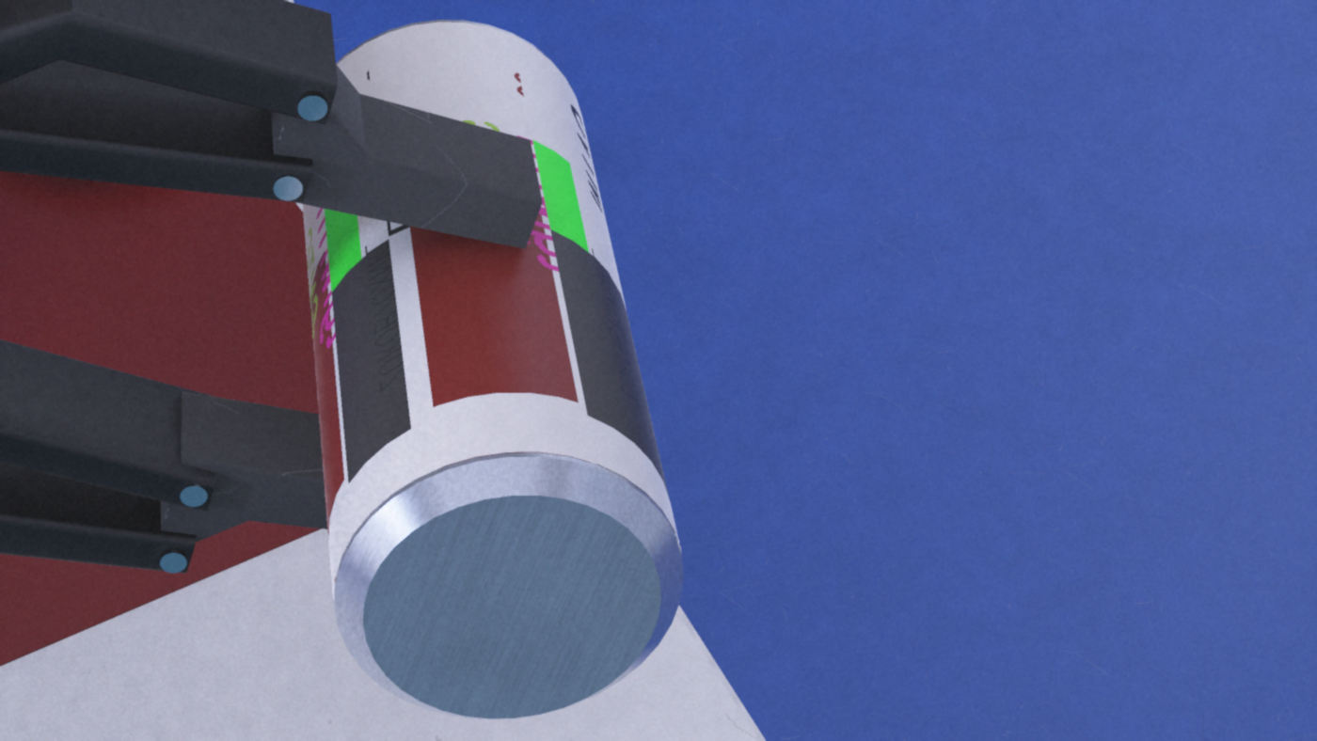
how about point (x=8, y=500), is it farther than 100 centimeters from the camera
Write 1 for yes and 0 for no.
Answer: 0
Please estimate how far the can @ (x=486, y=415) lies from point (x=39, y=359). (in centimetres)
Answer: 9.8
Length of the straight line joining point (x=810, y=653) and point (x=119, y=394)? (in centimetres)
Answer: 101.7
